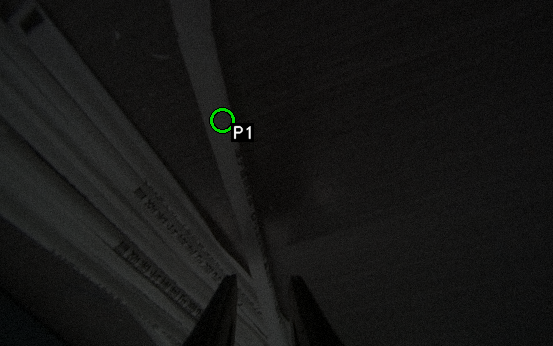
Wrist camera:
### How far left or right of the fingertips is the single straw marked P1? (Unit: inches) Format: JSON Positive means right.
{"right_in": -0.8}

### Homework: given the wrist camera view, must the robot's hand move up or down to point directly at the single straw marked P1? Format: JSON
{"estimate": "up"}

